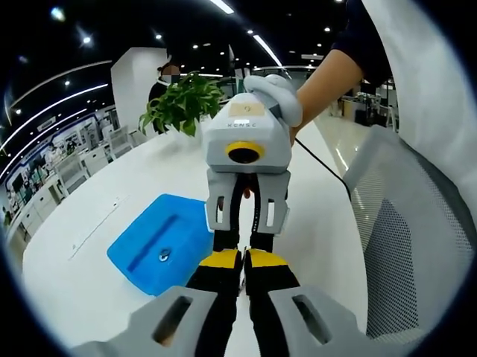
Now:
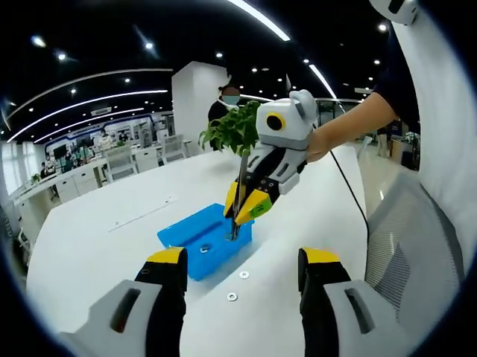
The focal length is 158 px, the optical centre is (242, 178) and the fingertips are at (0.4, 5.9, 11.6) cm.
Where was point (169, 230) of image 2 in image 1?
[120, 241]
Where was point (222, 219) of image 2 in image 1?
[176, 211]
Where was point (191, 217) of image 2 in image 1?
[139, 218]
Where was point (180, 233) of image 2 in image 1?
[134, 242]
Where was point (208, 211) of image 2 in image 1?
[157, 205]
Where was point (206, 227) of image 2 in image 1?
[160, 227]
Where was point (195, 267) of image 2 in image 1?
[157, 280]
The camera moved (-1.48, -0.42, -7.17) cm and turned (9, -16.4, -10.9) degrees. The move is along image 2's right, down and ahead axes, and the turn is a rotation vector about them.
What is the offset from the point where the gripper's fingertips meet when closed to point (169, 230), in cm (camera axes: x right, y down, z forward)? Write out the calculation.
In image 1: (120, 241)
Lens distortion: too large to triangulate
Estimated depth ~ 28.5 cm
Right of the camera ~ -14.8 cm
Down from the camera ~ 10.5 cm
Offset = (right, down, depth) - fingertips = (-14.8, 10.5, 28.5) - (0.4, 5.9, 11.6) = (-15.2, 4.6, 16.9) cm
Would the fingertips close on that exact spot? no
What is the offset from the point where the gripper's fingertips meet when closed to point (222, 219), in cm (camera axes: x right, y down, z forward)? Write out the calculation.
In image 1: (176, 211)
Lens distortion: small
Without the rotation = (176, 211) rotated by (-9, 16.4, 10.9) degrees = (216, 226)
Shift in y = 226 - 219 = 7 px, too small to triangulate
Estimated depth ~ 37.4 cm
Right of the camera = (x - centre x) * depth / focal length = (222 - 242) * 37.4 / 158 = -4.7 cm
Down from the camera = (y - centre y) * depth / focal length = (219 - 178) * 37.4 / 158 = 9.7 cm
Offset = (right, down, depth) - fingertips = (-4.7, 9.7, 37.4) - (0.4, 5.9, 11.6) = (-5.1, 3.8, 25.8) cm
Would the fingertips close on that exact spot? no
